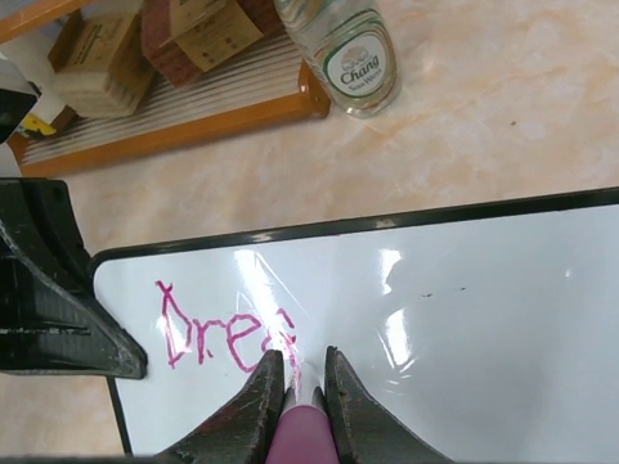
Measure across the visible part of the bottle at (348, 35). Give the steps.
Real size ≈ 6.3 cm
Edge pixels: (303, 57), (382, 20)
Size in pixels = √((382 - 303)² + (57 - 20)²) = 87 px
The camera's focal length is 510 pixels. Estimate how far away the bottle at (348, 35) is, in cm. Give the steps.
Depth = focal length × real size / size in pixels = 510 × 6.3 / 87 = 36.9 cm
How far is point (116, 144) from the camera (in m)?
0.552
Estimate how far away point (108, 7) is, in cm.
57.9
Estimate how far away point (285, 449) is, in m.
0.082
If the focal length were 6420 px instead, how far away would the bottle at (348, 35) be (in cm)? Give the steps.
Depth = focal length × real size / size in pixels = 6420 × 6.3 / 87 = 464.9 cm
